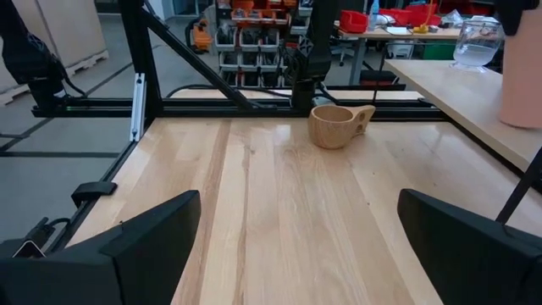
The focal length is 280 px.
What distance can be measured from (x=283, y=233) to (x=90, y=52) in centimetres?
415.1

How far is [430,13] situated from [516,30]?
2.433m

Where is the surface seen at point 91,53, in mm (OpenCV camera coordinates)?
(-2334, -1300, 3513)

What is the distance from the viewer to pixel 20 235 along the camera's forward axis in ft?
4.440

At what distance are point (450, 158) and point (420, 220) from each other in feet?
1.780

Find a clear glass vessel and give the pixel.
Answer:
(479, 42)

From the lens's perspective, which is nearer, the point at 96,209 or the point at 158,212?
the point at 158,212

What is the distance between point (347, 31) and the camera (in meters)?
2.106

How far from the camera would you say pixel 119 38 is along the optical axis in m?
4.962

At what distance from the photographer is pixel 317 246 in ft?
1.178

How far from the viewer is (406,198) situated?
101 millimetres

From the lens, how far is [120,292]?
0.061 meters

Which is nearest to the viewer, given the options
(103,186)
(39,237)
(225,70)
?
(39,237)

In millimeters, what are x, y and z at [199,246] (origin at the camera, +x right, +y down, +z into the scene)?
(-94, 120, 353)

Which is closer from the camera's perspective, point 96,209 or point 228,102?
point 96,209

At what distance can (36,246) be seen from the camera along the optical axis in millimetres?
304

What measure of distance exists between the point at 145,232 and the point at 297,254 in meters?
0.304

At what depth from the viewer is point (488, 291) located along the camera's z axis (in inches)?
2.65
